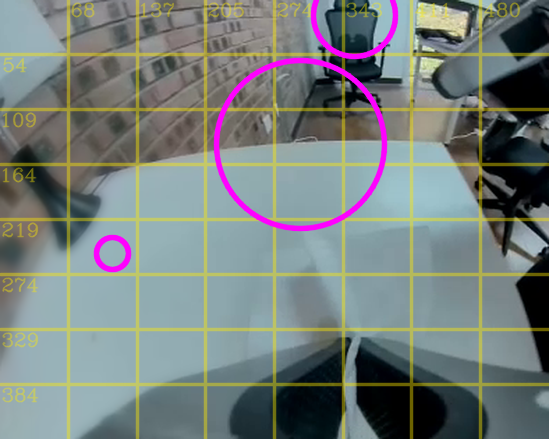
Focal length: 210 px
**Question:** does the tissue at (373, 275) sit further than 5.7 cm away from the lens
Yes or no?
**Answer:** Yes

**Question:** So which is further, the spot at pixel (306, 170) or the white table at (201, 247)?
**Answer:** The spot at pixel (306, 170)

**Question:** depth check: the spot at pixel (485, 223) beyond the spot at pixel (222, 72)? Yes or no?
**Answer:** No

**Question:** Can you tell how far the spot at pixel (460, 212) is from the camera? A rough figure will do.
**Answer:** 12 cm

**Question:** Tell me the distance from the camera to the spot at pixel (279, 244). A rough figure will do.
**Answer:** 16 cm

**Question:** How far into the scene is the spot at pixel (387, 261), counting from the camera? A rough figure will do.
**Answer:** 12 cm

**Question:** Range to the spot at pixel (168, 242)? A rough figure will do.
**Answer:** 19 cm

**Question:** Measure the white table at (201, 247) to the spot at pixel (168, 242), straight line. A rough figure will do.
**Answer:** 4 cm

